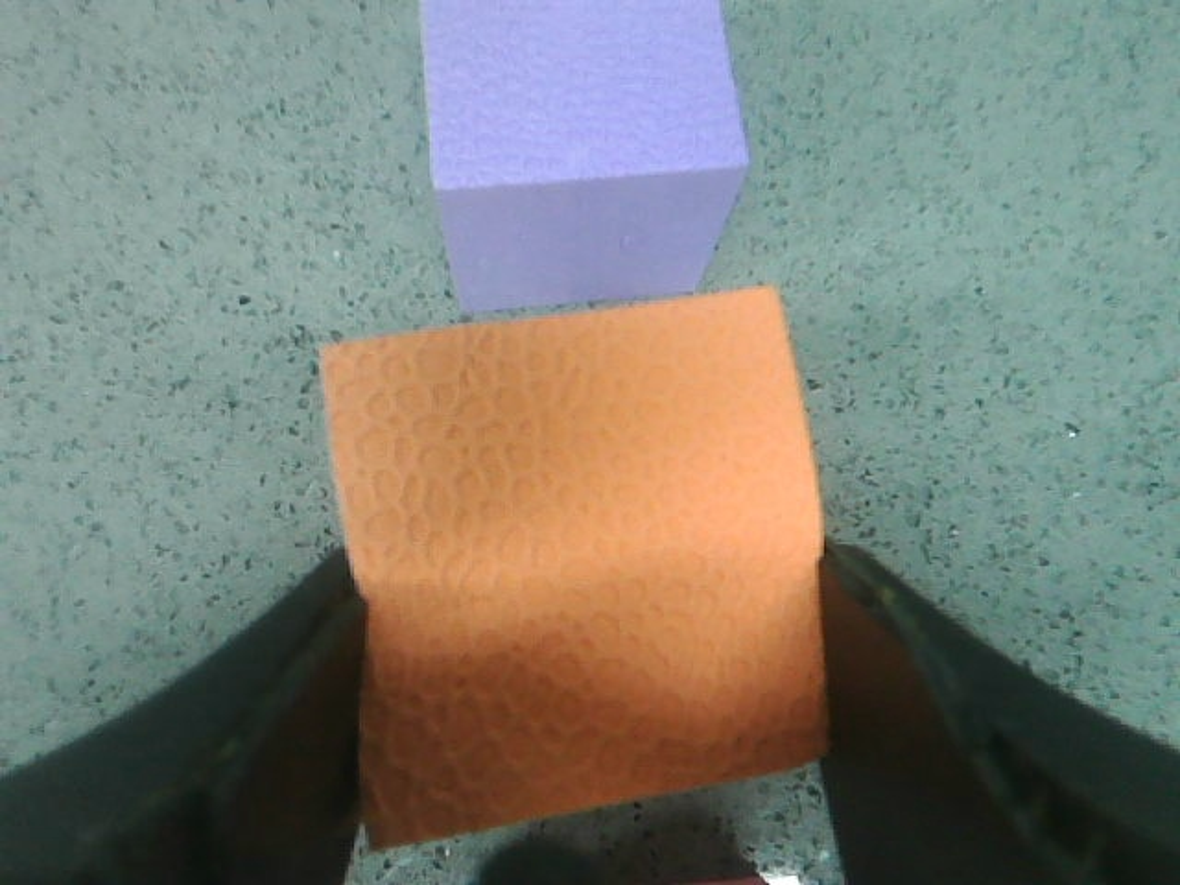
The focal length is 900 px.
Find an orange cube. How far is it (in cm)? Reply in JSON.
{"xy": [581, 565], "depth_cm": 10.5}
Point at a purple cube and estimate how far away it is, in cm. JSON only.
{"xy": [574, 148], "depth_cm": 17.8}
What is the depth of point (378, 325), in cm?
22.7
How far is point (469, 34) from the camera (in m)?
0.186
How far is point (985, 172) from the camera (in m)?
0.254
